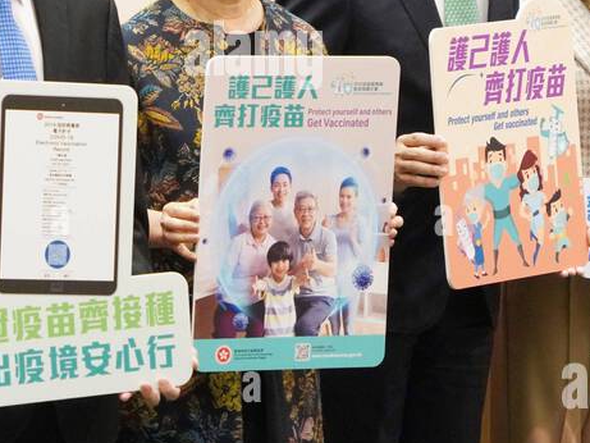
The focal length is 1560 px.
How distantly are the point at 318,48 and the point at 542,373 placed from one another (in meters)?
0.89

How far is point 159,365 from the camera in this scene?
2666 millimetres

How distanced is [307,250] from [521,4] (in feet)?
2.67

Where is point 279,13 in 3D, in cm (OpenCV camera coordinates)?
(-3, -40, 298)

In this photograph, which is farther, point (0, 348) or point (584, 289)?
point (584, 289)

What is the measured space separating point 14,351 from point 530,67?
3.88 feet

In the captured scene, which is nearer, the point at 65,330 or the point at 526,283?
the point at 65,330

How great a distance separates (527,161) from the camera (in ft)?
10.2

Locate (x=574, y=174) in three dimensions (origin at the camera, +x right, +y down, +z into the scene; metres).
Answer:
(0.56, -0.09, 3.15)

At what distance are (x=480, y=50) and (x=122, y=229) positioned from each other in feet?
2.75

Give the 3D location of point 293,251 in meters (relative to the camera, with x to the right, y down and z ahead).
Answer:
(0.00, 0.05, 2.84)

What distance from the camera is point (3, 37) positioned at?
8.66 ft

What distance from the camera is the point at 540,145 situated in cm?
312

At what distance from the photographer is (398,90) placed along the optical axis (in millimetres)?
2965

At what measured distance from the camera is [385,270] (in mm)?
2893

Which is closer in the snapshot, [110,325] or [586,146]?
[110,325]

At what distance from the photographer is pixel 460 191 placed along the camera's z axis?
3052 mm

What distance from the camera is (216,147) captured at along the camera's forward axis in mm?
2731

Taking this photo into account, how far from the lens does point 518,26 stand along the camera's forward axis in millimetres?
3056

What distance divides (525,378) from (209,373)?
816mm

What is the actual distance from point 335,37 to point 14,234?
0.87 metres
